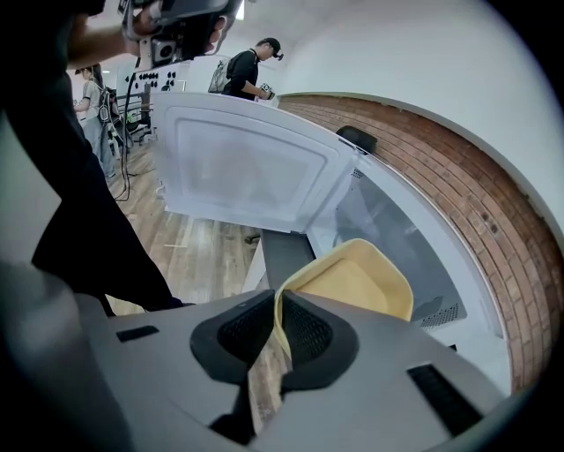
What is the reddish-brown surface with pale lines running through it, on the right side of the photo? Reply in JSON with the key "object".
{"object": "brick wall"}
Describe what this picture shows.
A gripper holds a pale yellow tray by its edge in front of a white appliance with its door open, with people and a brick wall in the background.
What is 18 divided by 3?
18 divided by 3 is 6.
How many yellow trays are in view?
There is one yellow tray.
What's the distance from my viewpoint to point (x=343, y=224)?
In this image, the depth of point (x=343, y=224) is roughly 15 in.
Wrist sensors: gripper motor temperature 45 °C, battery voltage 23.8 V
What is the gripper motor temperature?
45 °C
